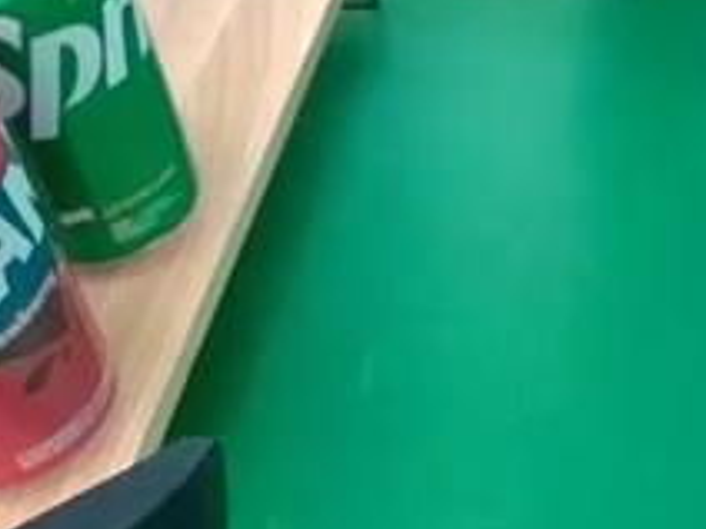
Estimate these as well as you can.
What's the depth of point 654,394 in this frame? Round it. Approx. 38 centimetres.
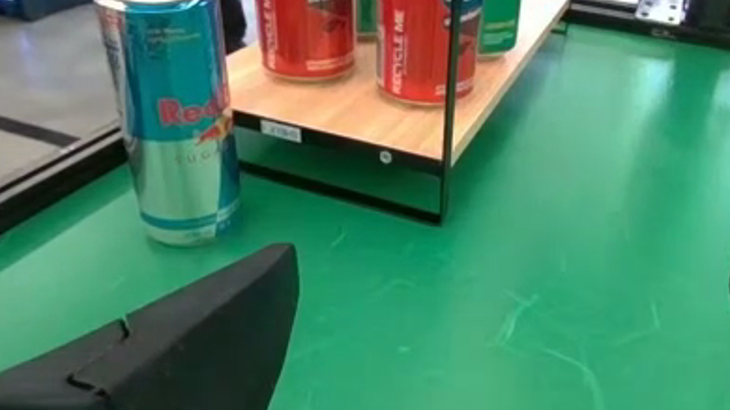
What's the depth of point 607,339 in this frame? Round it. Approx. 29 centimetres.
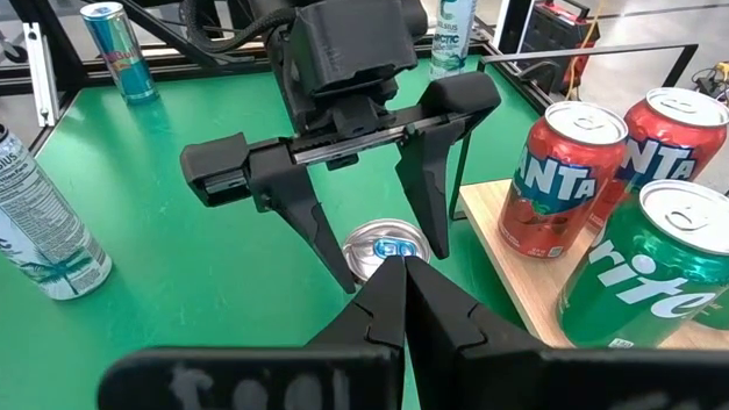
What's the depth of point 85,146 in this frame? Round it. Approx. 52 centimetres.
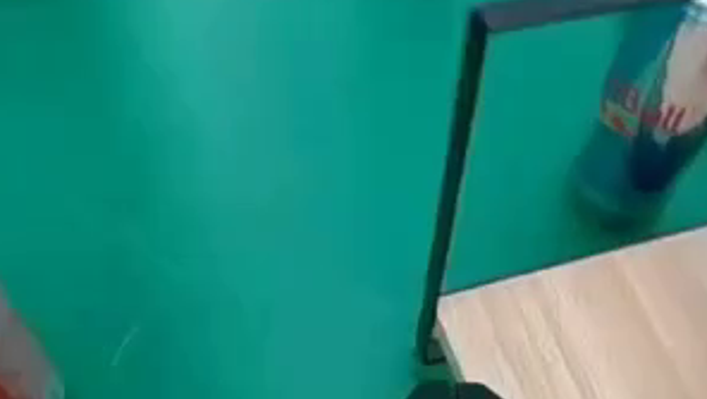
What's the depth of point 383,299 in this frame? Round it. Approx. 36 centimetres.
